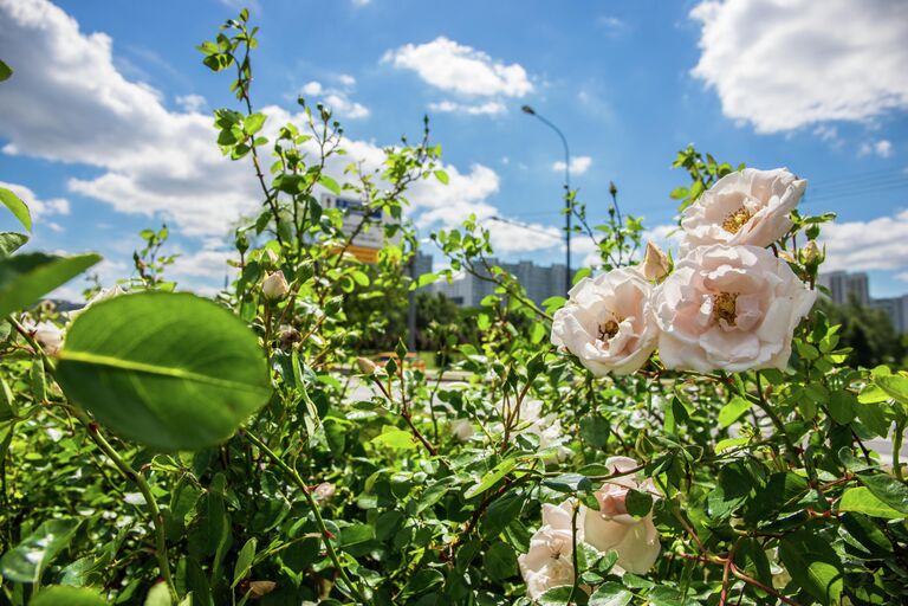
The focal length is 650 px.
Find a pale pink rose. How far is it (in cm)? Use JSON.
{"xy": [730, 310], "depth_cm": 32.0}
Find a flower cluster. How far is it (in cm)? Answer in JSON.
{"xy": [699, 289], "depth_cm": 31.7}
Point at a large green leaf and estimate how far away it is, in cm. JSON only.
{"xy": [163, 368], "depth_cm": 14.9}
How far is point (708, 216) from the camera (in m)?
0.376
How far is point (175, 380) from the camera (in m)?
0.149
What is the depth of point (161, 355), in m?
0.149
